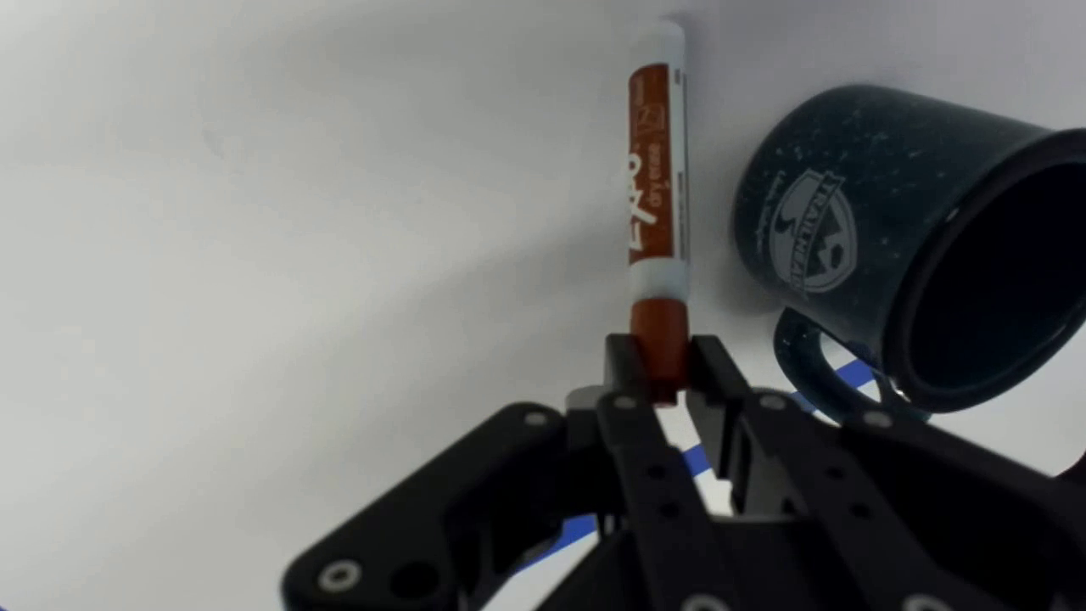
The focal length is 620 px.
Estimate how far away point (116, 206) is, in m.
0.18
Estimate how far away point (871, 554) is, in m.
0.08
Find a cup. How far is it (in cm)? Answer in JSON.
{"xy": [881, 221], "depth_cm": 19.4}
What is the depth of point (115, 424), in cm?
21.6
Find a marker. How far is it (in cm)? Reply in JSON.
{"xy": [656, 169], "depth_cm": 17.9}
